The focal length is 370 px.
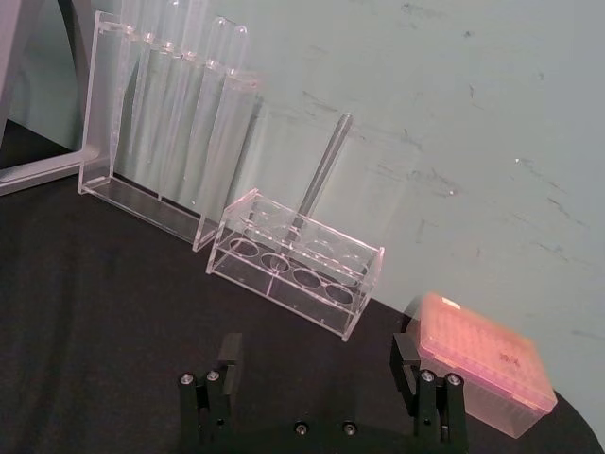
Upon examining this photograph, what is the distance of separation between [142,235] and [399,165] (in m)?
0.27

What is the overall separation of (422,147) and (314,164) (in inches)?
4.38

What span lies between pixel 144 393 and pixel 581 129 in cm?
40.5

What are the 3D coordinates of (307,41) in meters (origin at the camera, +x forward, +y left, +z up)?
(0.360, -0.008, 0.181)

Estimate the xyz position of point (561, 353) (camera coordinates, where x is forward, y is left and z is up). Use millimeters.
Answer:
(393, -280, -134)

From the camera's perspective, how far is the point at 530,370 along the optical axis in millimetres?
334

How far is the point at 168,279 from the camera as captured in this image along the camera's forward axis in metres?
0.34

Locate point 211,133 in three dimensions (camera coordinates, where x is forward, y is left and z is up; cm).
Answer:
(42.3, 10.1, 10.6)

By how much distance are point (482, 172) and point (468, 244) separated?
0.07 metres

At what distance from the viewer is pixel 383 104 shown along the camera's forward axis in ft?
1.18

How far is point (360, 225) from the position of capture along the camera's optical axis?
1.344ft

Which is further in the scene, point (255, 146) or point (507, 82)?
point (255, 146)

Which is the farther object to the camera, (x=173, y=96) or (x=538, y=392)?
(x=173, y=96)

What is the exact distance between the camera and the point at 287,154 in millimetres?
407

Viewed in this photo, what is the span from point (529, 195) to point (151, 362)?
1.175 feet

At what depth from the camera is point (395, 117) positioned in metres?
0.36

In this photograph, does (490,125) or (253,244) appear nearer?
(490,125)

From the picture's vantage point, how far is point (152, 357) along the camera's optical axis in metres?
0.27

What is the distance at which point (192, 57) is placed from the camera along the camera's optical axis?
0.34 m

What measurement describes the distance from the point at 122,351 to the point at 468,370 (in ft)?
0.91

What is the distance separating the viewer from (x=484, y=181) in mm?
357
